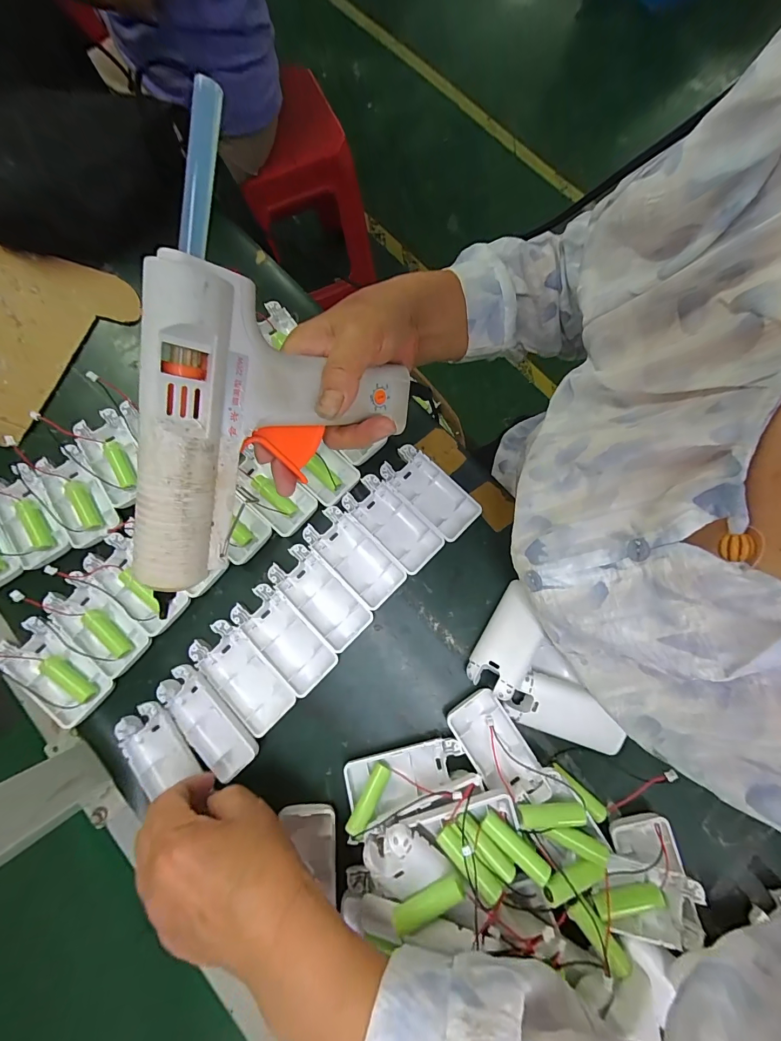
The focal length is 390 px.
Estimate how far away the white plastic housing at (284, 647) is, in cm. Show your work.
Endpoints: (254, 589), (328, 675)
Real span ≈ 9.7 cm
Span in pixels = √((328 − 254)² + (675 − 589)²) = 113 px
Distance = focal length × real span ÷ span in pixels = 390 × 9.7 ÷ 113 = 33.5 cm
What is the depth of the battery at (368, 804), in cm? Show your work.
Endpoints: (386, 763), (352, 838)
Real span ≈ 6.4 cm
Span in pixels = √((386 − 352)² + (838 − 763)²) = 82 px
Distance = focal length × real span ÷ span in pixels = 390 × 6.4 ÷ 82 = 30.4 cm
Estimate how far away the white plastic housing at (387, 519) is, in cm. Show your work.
Endpoints: (364, 477), (438, 552)
Real span ≈ 9.6 cm
Span in pixels = √((438 − 364)² + (552 − 477)²) = 105 px
Distance = focal length × real span ÷ span in pixels = 390 × 9.6 ÷ 105 = 35.7 cm
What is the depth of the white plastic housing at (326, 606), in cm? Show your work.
Endpoints: (290, 550), (364, 630)
Real span ≈ 9.6 cm
Span in pixels = √((364 − 290)² + (630 − 550)²) = 109 px
Distance = focal length × real span ÷ span in pixels = 390 × 9.6 ÷ 109 = 34.3 cm
